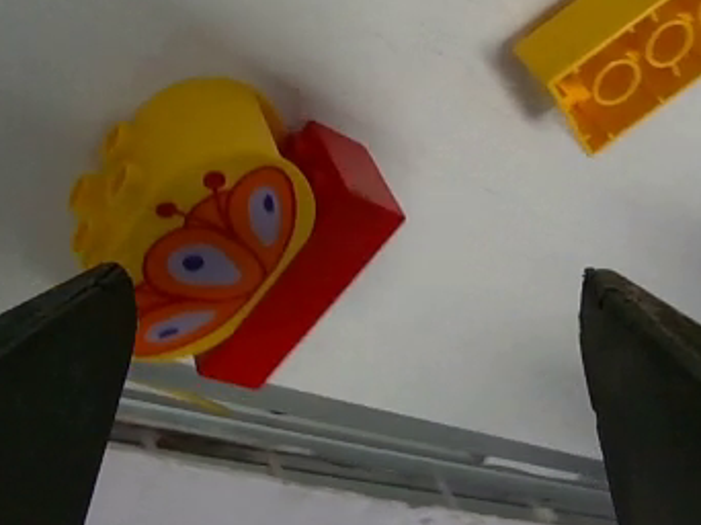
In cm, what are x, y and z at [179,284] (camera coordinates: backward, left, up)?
(-18.2, 3.8, -0.5)

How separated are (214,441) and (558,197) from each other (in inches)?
5.70

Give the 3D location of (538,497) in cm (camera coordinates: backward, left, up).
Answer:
(-40.2, -9.2, -11.5)

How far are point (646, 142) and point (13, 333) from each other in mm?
200

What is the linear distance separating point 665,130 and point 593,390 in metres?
0.136

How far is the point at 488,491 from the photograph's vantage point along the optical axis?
381 mm

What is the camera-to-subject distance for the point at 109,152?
179 millimetres

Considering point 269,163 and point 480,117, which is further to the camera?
point 480,117

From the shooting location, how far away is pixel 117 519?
28.3 cm

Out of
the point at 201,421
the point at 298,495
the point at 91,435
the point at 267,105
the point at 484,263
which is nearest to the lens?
the point at 91,435

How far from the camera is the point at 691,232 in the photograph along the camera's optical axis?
285 millimetres

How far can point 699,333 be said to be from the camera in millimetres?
107

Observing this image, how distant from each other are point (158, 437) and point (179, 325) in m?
0.098

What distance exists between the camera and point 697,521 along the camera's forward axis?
3.69 inches

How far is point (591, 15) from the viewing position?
19.1 centimetres

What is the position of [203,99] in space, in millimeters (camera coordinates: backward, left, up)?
(-178, 33, 36)

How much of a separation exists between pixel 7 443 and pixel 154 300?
3.16 inches

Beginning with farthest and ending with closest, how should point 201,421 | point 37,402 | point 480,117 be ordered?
1. point 201,421
2. point 480,117
3. point 37,402

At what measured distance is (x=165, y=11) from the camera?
17.2cm

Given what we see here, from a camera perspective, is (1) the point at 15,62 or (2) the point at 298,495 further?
(2) the point at 298,495

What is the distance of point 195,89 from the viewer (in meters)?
0.182

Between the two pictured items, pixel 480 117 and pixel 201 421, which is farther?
pixel 201 421

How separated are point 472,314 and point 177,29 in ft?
0.480
